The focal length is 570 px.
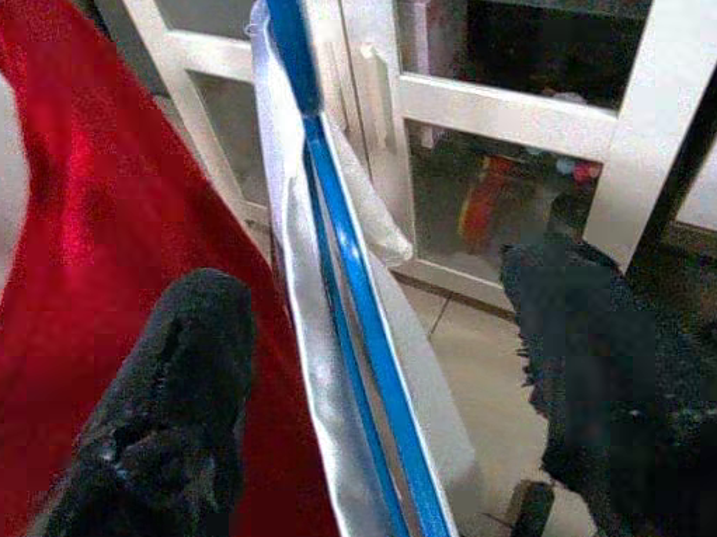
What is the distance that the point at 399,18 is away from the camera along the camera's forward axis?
0.63m

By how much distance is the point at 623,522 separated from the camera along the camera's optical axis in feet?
0.22

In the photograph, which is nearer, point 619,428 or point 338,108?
point 619,428

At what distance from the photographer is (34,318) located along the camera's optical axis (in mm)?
175

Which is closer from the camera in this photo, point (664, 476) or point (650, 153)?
point (664, 476)

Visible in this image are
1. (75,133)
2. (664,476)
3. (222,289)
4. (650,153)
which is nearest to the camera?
(664,476)

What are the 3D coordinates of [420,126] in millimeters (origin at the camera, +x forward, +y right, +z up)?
(761, 83, 191)

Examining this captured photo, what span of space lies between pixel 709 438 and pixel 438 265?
102.8 centimetres

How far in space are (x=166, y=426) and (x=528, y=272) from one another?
60mm

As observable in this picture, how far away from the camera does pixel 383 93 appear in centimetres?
68.7

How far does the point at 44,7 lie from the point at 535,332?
0.26 meters

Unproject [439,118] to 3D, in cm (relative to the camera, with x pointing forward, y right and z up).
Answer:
(71.5, 10.3, 19.0)

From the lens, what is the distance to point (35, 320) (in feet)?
0.57

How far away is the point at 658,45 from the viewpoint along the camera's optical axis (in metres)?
0.49

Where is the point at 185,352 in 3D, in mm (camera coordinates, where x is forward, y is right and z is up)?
(75, -23, -11)

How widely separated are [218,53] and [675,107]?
23.34 inches

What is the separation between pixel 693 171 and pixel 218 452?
679 millimetres

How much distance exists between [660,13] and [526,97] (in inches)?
7.40

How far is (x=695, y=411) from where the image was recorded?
0.06m

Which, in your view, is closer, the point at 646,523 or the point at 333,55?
the point at 646,523

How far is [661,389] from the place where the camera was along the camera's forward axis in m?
0.06

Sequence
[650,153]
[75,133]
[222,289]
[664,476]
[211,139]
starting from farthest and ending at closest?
1. [211,139]
2. [650,153]
3. [75,133]
4. [222,289]
5. [664,476]

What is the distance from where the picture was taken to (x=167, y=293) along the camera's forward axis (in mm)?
90
